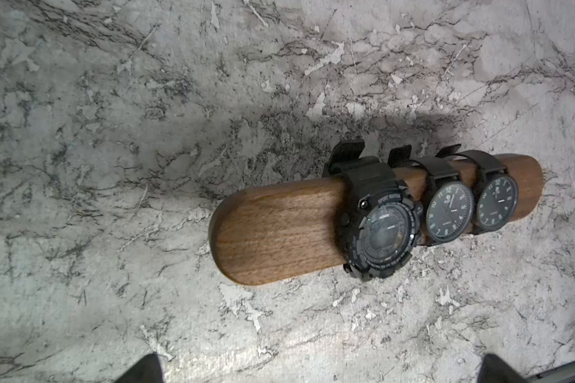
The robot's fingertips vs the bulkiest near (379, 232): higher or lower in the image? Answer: lower
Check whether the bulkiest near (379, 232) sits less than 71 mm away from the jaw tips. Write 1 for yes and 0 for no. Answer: 0
